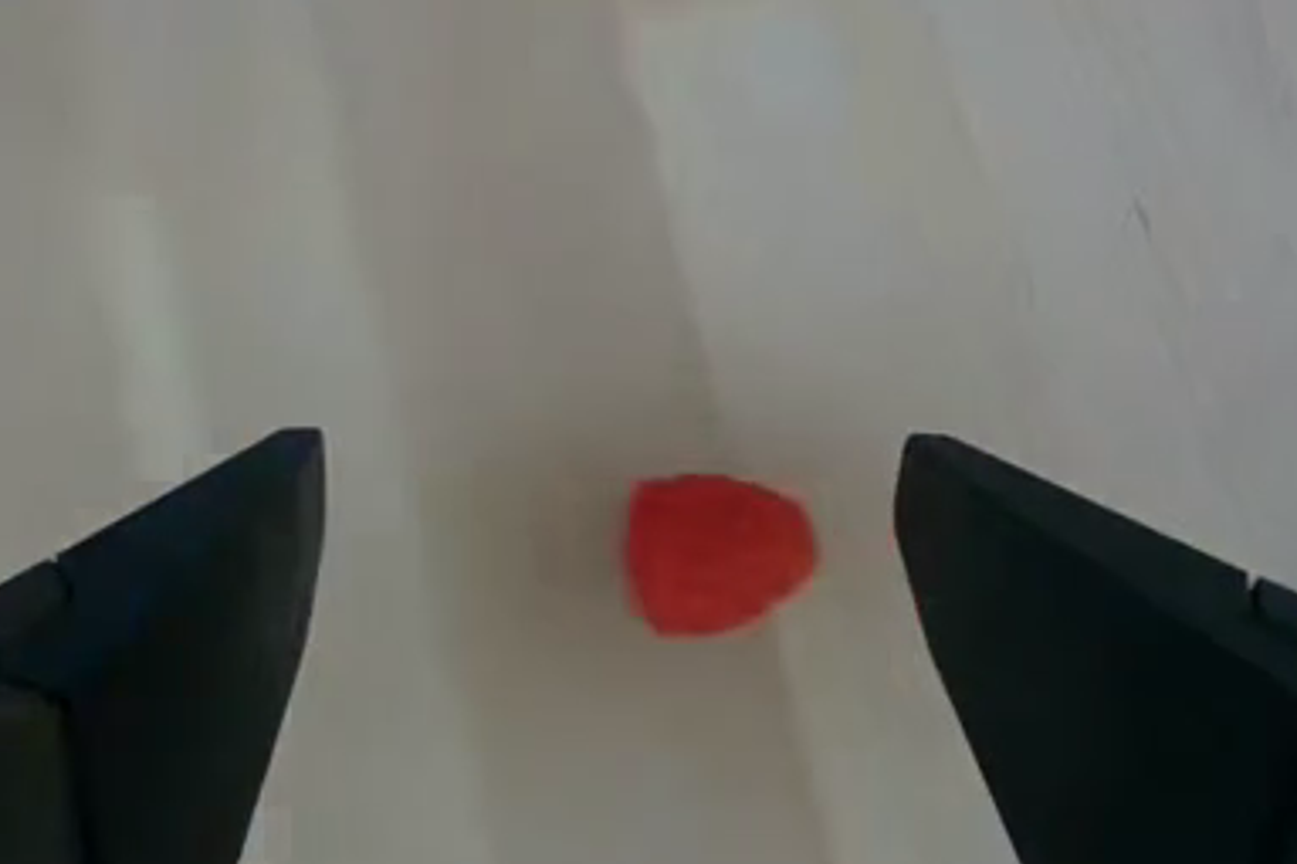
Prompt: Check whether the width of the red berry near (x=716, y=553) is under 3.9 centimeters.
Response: yes

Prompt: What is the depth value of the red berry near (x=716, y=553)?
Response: About 153 millimeters from the camera.

